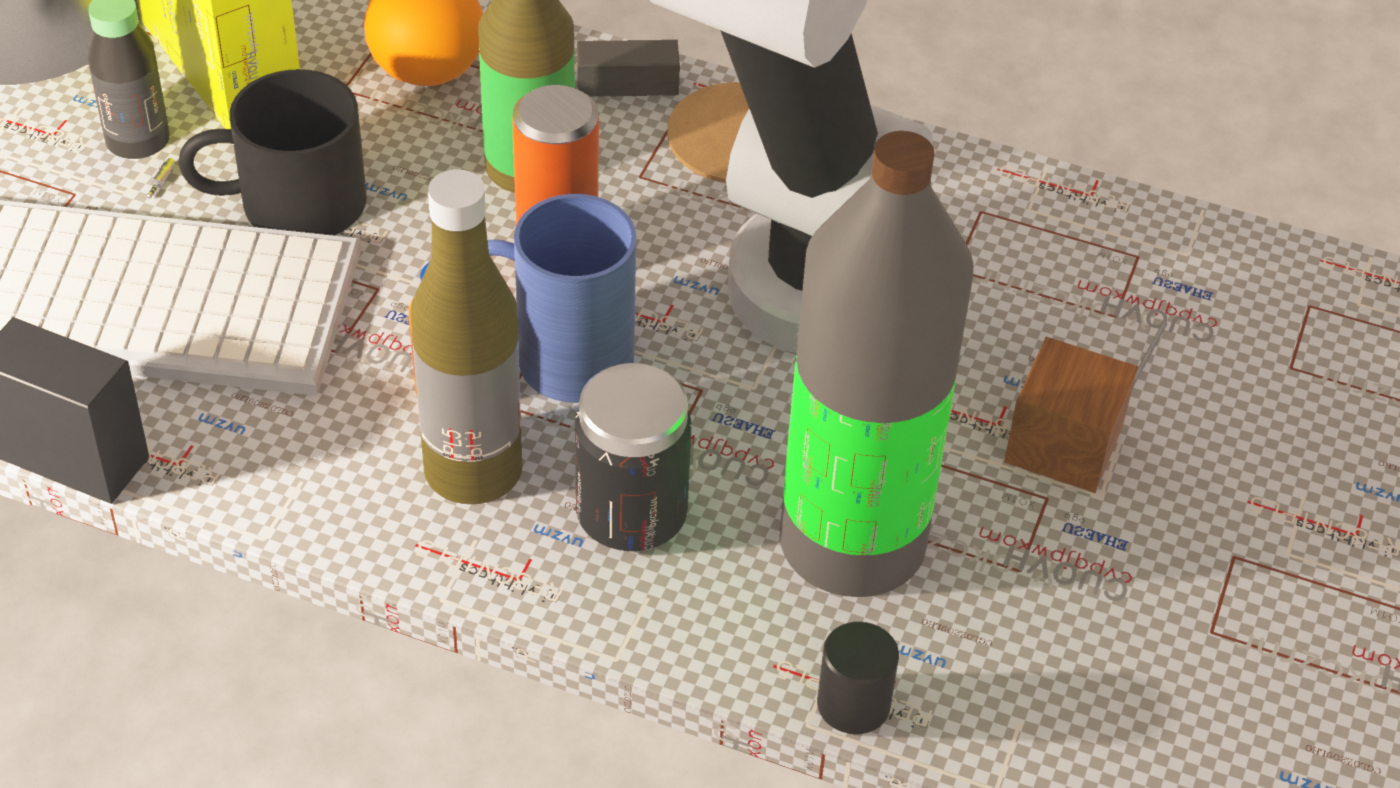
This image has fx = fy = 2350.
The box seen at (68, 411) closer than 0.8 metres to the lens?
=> no
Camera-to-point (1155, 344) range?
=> 1.51 metres
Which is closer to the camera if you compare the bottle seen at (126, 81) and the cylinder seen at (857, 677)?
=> the cylinder
